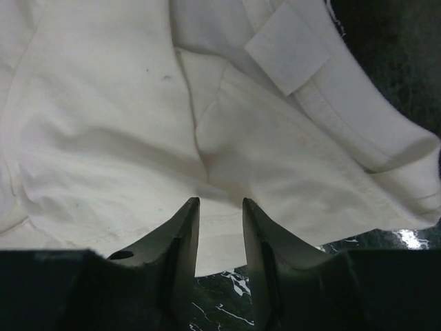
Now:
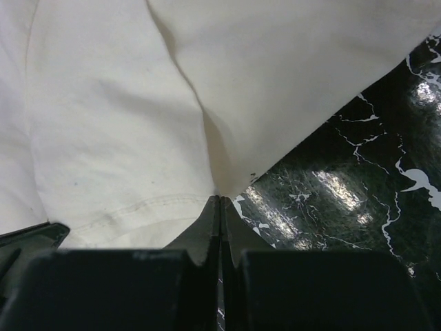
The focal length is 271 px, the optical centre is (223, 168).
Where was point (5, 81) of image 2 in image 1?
out of view
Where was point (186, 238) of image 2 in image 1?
on the gripper
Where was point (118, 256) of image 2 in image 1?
on the gripper
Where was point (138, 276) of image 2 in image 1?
on the gripper
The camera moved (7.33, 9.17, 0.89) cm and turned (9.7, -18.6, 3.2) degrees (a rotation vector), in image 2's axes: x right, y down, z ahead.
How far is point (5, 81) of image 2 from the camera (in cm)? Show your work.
Same point in image 1: out of view, so can't triangulate
Depth: about 26.0 cm
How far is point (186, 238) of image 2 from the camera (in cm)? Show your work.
Same point in image 1: it moves with the camera, so can't triangulate
Depth: about 9.0 cm
